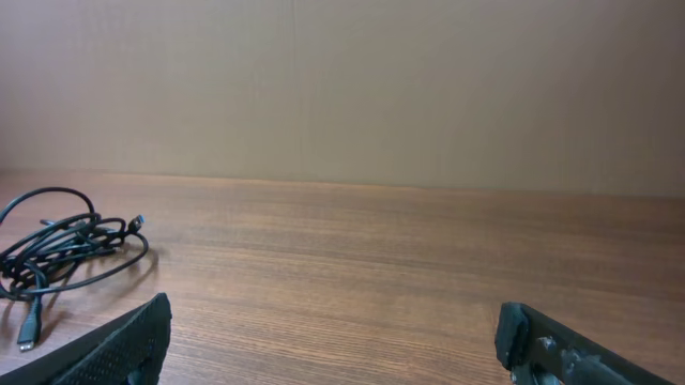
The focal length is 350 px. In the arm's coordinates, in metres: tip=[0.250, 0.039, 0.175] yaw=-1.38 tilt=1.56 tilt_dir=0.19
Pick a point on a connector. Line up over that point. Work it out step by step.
Connector: at (29, 332)
Spot straight below the gripper: below the image
Error right in the image ≈ -0.303 m
Error up in the image ≈ 0.168 m
Image right, in the arm's axes = (cos(yaw), sin(yaw)) = (cos(-1.38), sin(-1.38)) = (0.190, -0.982)
Image up, in the arm's axes = (-sin(yaw), cos(yaw)) = (0.982, 0.190)
Move = error right · image right + error up · image up = -0.303 · (0.190, -0.982) + 0.168 · (0.982, 0.190) = (0.107, 0.329) m
Target = tip + move = (0.250, 0.039) + (0.107, 0.329) = (0.357, 0.368) m
Distance to move = √(0.107² + 0.329²) = 0.346 m
Lined up before the move (within 0.02 m)? 0.346 ≥ 0.02, so no
